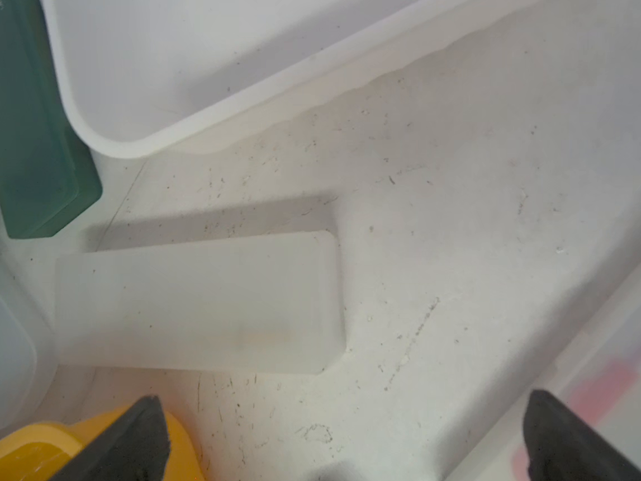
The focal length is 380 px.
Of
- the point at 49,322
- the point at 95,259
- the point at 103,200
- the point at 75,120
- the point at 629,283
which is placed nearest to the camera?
the point at 629,283

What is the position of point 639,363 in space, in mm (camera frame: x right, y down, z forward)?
(141, 50, 164)

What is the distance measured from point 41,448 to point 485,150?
26.7 cm

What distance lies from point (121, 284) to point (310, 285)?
0.418 ft

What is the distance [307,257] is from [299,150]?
6.6 centimetres

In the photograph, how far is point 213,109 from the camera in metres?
0.161

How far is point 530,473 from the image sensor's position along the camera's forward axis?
0.098 metres

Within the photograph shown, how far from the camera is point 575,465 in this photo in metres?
0.077

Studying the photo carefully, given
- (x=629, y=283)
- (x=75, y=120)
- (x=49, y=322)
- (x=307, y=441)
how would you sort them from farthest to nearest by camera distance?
(x=49, y=322)
(x=307, y=441)
(x=75, y=120)
(x=629, y=283)

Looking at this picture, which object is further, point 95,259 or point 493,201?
point 95,259

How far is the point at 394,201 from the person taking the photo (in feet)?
0.671

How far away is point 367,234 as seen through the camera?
21.0 centimetres

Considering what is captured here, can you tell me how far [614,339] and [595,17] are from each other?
5.59 inches

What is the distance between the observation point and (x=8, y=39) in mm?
291

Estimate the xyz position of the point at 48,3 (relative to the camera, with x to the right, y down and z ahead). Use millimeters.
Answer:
(-147, -120, 200)

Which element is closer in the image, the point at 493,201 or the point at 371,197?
the point at 493,201

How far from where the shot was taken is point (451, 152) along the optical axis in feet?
0.631

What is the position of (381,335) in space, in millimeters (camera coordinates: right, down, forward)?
(34, 47, 208)

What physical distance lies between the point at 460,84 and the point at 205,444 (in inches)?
9.80

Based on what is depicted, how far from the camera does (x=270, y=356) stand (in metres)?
0.205

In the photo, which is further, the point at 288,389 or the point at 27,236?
the point at 27,236

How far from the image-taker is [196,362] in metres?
0.223

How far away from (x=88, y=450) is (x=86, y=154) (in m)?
0.261
